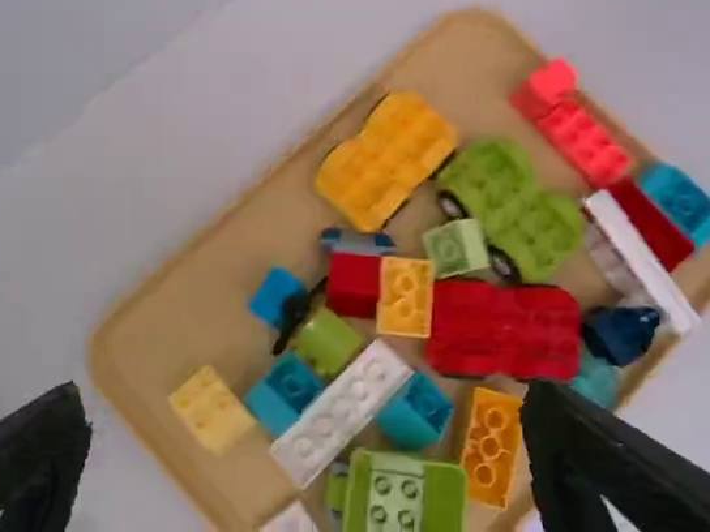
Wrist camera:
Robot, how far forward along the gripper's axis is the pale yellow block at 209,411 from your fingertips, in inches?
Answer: about 6.3 inches
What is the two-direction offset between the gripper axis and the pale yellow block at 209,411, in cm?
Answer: 5.8 centimeters to the left; 16.8 centimeters down
